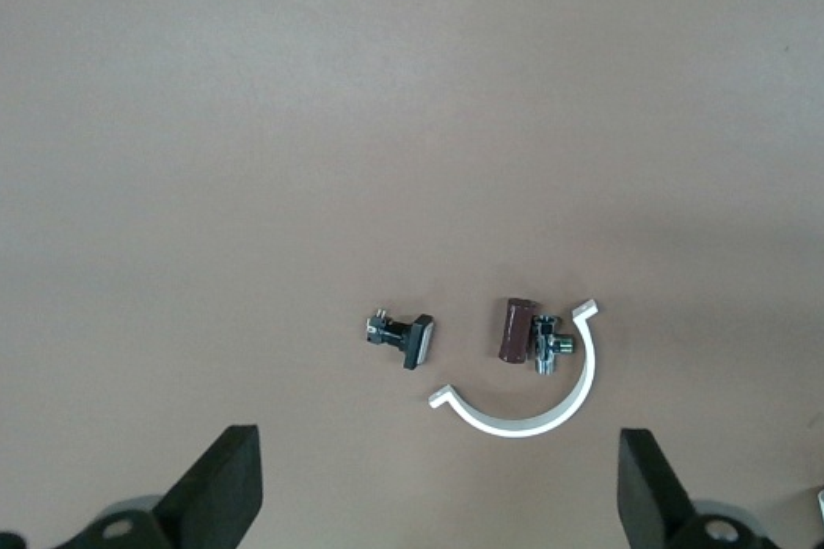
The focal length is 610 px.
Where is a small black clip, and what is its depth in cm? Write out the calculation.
Pixel: (402, 336)
Opposite edges: (366, 335), (429, 343)
Size in the image = sqrt((429 - 366)^2 + (343 - 335)^2) = 64 px
Actual size ≈ 6.5 cm
Depth = focal length * actual size / size in the image = 610 * 6.5 / 64 = 62.0 cm
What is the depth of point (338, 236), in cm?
62.3
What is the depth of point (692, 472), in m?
0.652
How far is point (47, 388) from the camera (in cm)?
66.3
